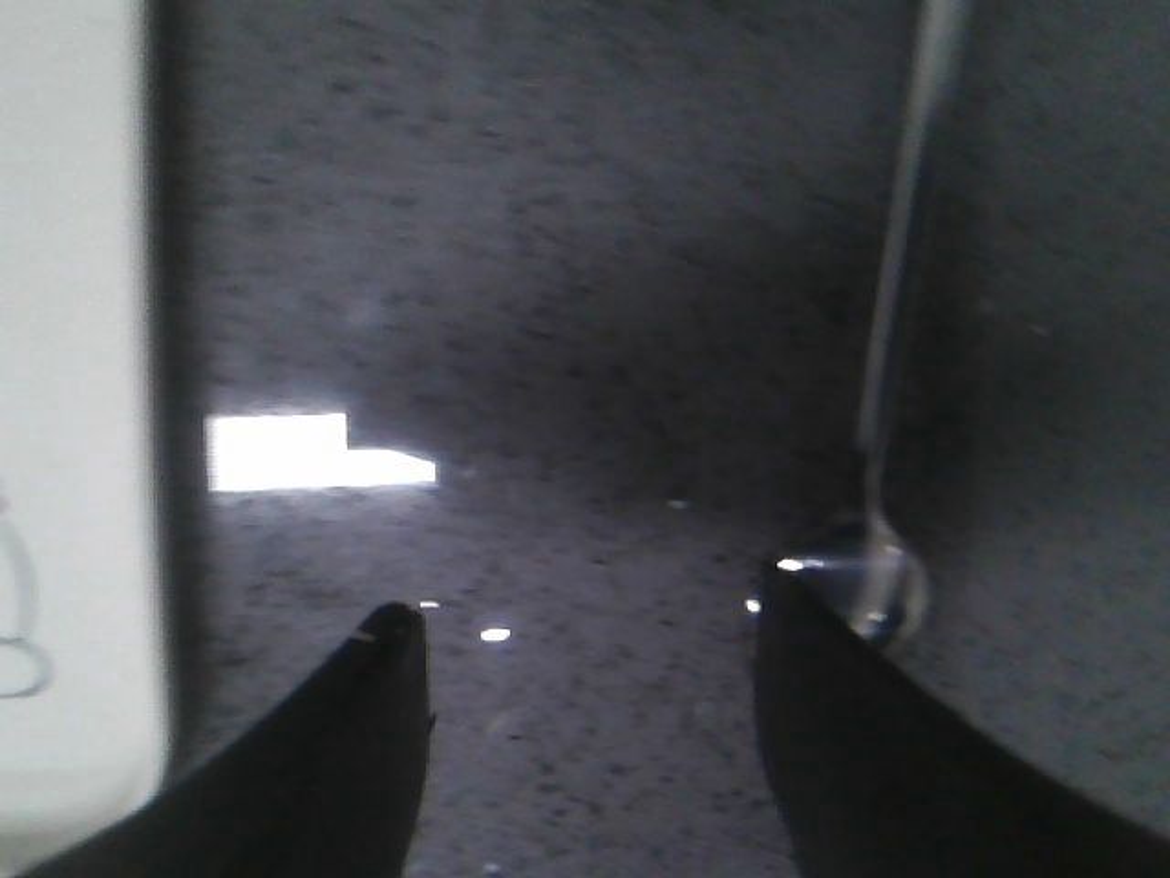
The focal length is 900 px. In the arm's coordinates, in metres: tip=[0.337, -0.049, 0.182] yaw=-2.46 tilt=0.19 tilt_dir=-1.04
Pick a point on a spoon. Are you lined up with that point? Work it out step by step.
Spoon: pixel (860, 566)
Spot straight below the gripper: (588, 516)
Error right in the picture: about 0.056 m
Error up in the picture: about -0.013 m
Picture right, in the arm's axes = (cos(yaw), sin(yaw)) = (cos(-2.46), sin(-2.46)) = (-0.777, -0.630)
Picture up, in the arm's axes = (-sin(yaw), cos(yaw)) = (0.630, -0.777)
Move = error right * picture right + error up * picture up = 0.056 * (-0.777, -0.630) + (-0.013) * (0.630, -0.777) = (-0.052, -0.025) m
New position = tip + move = (0.337, -0.049) + (-0.052, -0.025) = (0.285, -0.074) m
Length of the move = sqrt((-0.052)^2 + (-0.025)^2) = 0.058 m
Lined up (within 0.02 m)? 0.058 >= 0.02, so no
